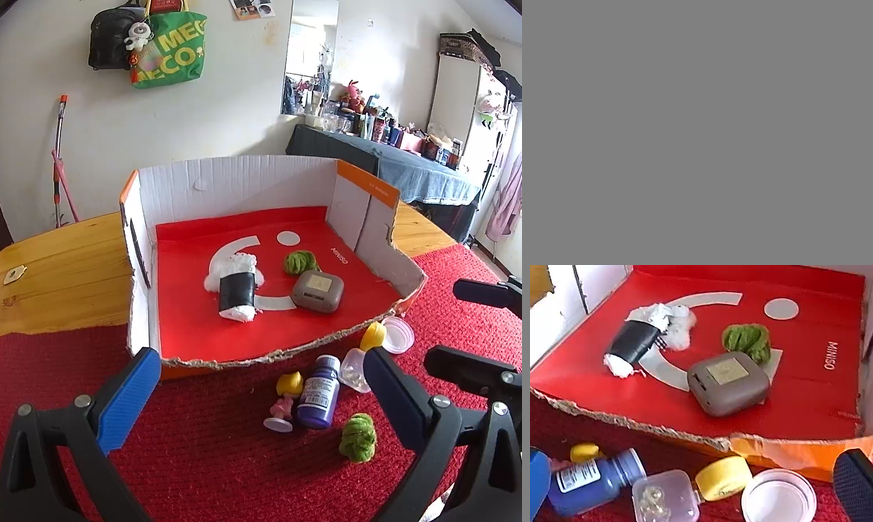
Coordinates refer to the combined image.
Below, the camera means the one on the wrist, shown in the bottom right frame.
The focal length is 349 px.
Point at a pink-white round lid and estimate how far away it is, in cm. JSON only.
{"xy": [779, 502], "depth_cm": 17.5}
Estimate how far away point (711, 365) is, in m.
0.240
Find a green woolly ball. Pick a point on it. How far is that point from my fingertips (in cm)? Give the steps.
Where the fingertips would meet: pixel (692, 448), depth: about 12.9 cm
Green woolly ball: pixel (747, 342), depth: about 26.1 cm
Forward = object depth - fingertip depth = 26.1 - 12.9 = 13.2 cm
Right of the fingertips: about 4.3 cm
Down from the fingertips: about -4.4 cm
Total distance = sqrt(forward^2 + right^2 + down^2) = sqrt(13.2^2 + 4.3^2 + (-4.4)^2) = 14.6 cm
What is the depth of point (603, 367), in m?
0.276
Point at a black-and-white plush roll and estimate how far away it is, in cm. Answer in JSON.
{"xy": [645, 339], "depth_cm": 26.3}
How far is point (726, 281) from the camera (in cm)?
35.6
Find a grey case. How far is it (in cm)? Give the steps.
Position in the image: (728, 383)
Opposite edges: (695, 397), (763, 369)
Size in pixels = sqrt((763 - 695)^2 + (397 - 369)^2) = 74 px
True size: about 4.9 cm
Depth = focal length * true size / size in pixels = 349 * 4.9 / 74 = 23.1 cm
